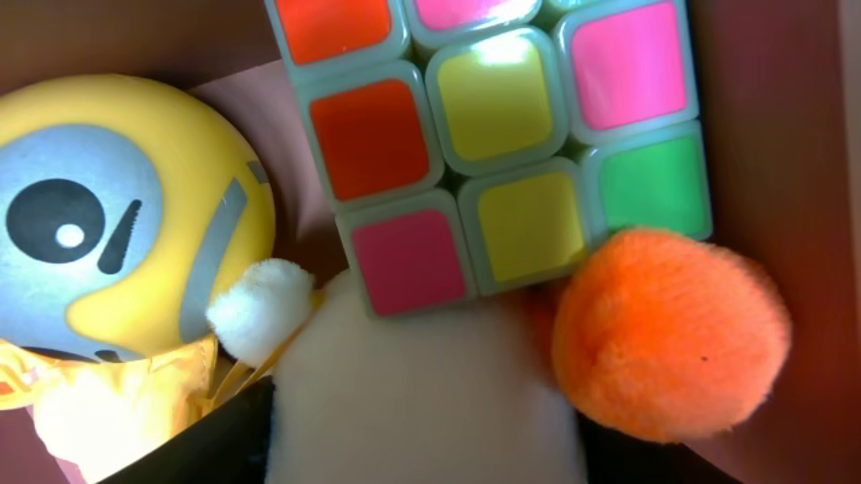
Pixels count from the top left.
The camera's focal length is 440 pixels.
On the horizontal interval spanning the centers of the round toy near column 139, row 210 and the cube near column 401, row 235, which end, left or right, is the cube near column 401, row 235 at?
right

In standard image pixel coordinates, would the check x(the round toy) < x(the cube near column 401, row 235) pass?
yes

